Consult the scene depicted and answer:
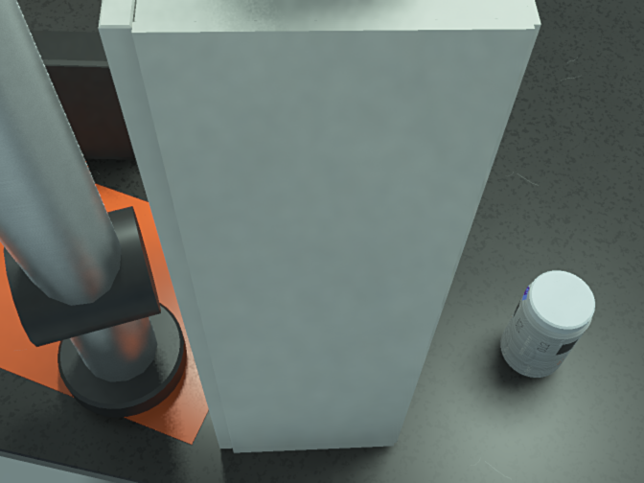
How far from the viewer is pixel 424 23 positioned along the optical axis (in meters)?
0.338

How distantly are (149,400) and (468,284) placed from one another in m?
0.397

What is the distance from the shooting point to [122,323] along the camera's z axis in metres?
0.721

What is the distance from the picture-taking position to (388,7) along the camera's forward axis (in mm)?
343

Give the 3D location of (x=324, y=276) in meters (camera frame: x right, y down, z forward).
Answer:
(0.002, 0.023, 0.518)

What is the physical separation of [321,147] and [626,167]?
0.775 meters

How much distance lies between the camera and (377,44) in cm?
34.2

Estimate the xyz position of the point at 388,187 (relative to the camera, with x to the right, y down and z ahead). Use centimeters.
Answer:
(3.7, -3.0, 43.5)

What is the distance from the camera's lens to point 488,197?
3.358ft

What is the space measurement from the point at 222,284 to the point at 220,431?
0.319 metres

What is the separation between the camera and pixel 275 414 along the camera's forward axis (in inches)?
29.30

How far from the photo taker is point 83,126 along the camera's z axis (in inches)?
37.91

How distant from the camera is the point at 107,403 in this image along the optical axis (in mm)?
829

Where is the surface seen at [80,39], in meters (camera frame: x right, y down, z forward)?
(-0.347, -0.290, 1.136)

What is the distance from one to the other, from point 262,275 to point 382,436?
0.370 metres

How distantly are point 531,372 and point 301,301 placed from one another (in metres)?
0.427

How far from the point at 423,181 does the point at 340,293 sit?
13.6cm

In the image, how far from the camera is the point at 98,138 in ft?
3.244
